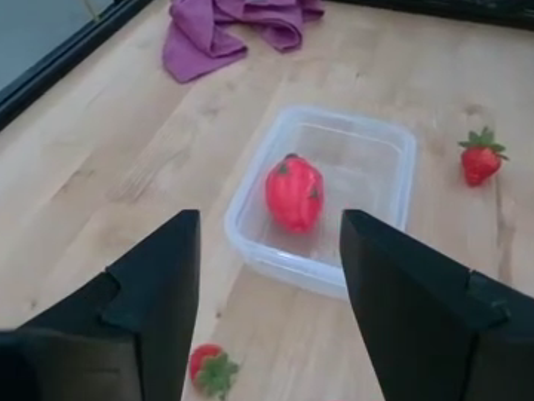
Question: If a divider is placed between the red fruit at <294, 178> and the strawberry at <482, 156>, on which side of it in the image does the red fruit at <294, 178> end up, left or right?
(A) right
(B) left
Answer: B

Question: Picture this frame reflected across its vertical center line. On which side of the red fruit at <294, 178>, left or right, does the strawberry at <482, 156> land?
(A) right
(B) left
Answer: B

